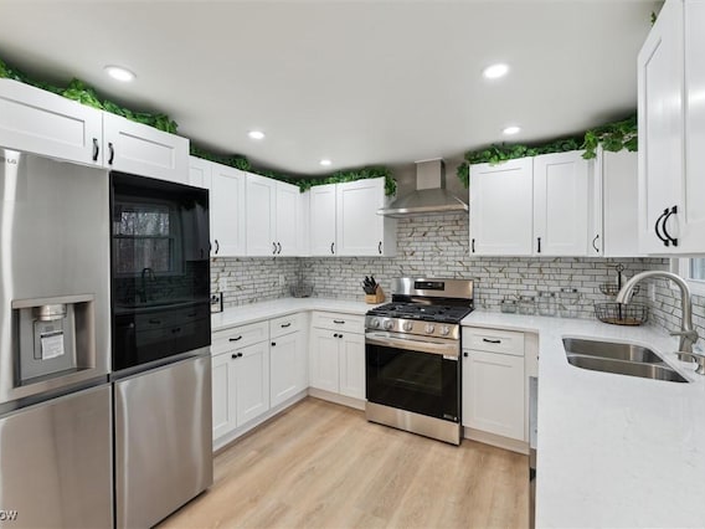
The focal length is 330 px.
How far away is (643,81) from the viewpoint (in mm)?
1295

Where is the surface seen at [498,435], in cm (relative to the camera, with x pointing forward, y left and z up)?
(262, -113, -133)

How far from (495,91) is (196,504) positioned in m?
2.98

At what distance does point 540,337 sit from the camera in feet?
7.24

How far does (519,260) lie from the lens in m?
3.09

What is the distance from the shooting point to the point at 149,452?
171 centimetres

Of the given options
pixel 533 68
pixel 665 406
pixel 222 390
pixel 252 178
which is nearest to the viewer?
pixel 665 406

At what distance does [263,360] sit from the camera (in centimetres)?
287

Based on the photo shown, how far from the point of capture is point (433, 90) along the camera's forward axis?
1888 millimetres

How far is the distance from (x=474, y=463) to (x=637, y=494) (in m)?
2.00

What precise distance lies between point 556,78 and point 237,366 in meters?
2.80

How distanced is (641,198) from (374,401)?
7.87ft

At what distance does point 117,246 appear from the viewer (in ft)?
5.14

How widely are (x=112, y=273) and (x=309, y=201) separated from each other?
2.48 metres

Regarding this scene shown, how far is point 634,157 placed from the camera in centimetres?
224

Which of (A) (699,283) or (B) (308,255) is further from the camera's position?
(B) (308,255)

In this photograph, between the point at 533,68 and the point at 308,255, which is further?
the point at 308,255

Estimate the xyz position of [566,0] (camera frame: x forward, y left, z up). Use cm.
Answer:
(124, -79, 97)

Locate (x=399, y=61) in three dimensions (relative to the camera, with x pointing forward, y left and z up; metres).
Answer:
(1.60, -0.22, 0.98)

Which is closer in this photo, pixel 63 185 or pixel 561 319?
pixel 63 185

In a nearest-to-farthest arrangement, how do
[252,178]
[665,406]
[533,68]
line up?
1. [665,406]
2. [533,68]
3. [252,178]

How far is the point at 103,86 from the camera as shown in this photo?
179cm

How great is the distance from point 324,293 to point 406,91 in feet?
8.91
